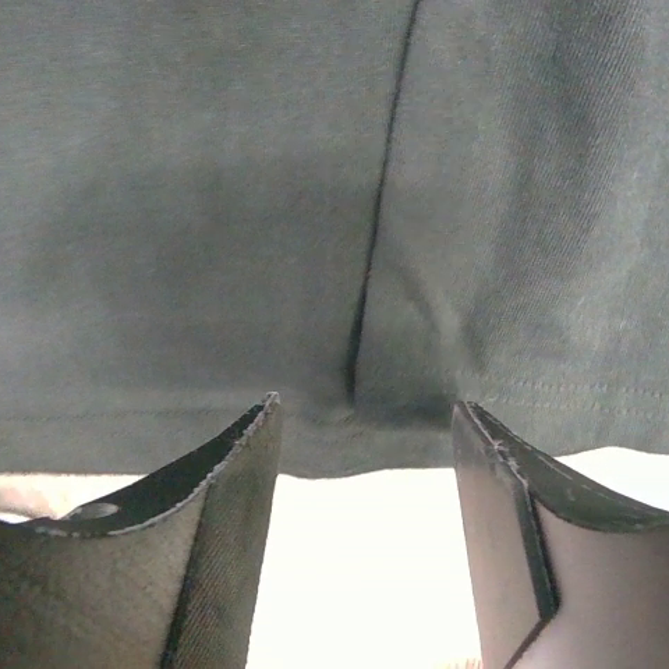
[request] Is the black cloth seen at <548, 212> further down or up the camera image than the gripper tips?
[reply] up
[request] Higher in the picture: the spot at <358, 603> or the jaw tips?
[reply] the jaw tips
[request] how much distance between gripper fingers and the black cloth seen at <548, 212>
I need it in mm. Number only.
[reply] 67
